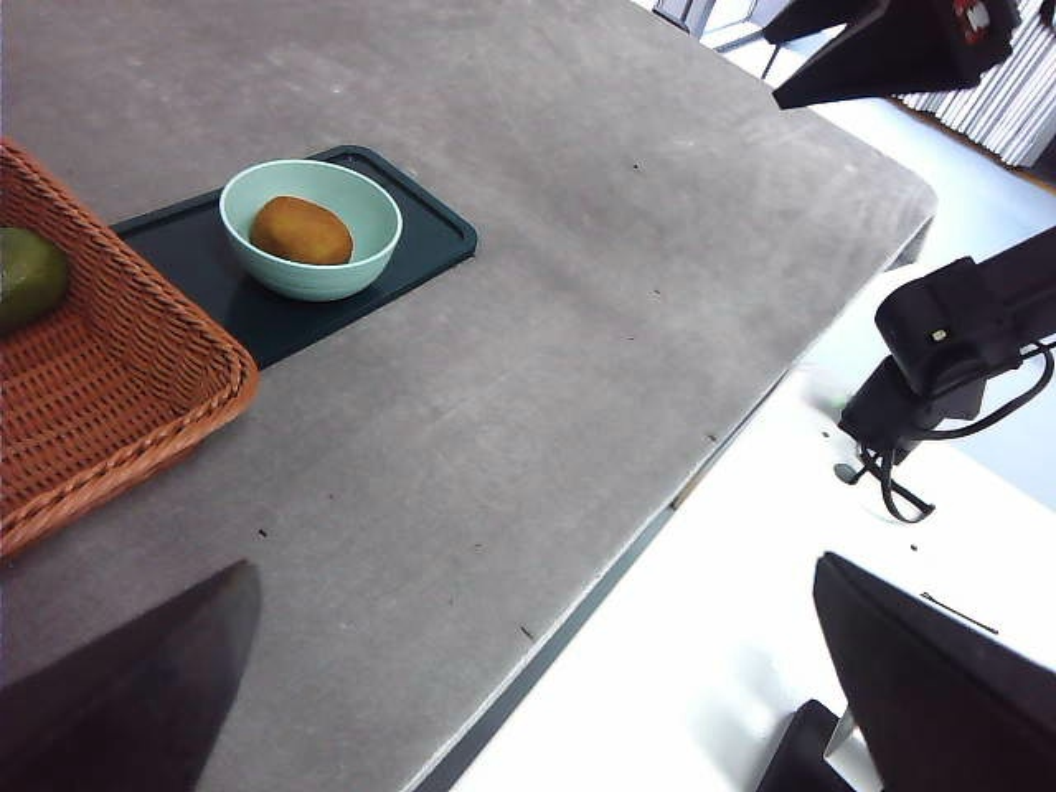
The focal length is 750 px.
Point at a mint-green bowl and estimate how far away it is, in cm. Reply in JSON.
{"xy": [365, 207], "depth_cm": 56.8}
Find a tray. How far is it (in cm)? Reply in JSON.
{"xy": [182, 240], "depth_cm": 55.3}
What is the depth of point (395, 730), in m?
0.374
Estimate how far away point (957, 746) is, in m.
0.086
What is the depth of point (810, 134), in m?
0.966
